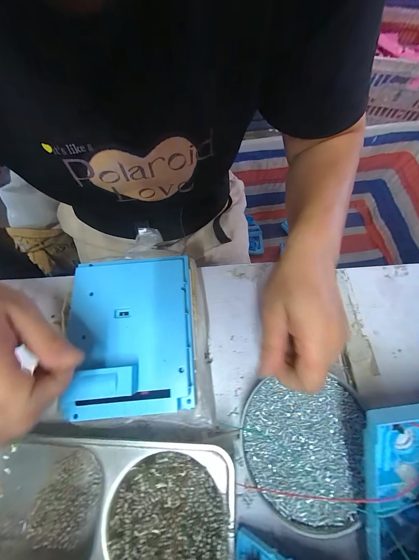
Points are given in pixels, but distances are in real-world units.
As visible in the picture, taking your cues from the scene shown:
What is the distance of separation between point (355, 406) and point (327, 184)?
24.7 centimetres

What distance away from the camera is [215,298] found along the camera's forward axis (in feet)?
0.92

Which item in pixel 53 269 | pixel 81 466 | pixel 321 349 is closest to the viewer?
pixel 321 349

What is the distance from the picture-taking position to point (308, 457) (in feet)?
0.69

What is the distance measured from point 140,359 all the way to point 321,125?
0.30m

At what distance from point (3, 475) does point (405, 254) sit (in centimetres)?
130.0

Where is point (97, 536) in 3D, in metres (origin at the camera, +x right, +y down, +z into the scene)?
(-0.095, 0.216, 0.176)

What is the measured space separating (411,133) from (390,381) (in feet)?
3.57

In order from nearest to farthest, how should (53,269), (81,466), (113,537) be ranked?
1. (113,537)
2. (81,466)
3. (53,269)

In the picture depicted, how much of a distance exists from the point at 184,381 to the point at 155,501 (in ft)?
0.33

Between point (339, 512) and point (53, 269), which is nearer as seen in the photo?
point (339, 512)

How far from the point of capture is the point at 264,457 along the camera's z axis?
0.21 meters

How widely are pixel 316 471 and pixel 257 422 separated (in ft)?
0.23

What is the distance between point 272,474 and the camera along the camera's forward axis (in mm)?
202

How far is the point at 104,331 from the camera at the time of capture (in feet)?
0.69

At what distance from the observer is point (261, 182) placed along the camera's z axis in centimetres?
91.5

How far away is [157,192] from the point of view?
0.24 metres

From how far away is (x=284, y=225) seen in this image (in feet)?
3.39

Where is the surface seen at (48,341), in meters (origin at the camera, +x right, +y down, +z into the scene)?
(-0.116, 0.044, 0.149)

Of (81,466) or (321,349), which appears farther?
(81,466)

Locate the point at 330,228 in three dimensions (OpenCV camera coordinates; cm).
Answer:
(12.4, -5.3, 21.2)

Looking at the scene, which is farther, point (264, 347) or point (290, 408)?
point (290, 408)

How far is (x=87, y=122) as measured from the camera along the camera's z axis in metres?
0.16
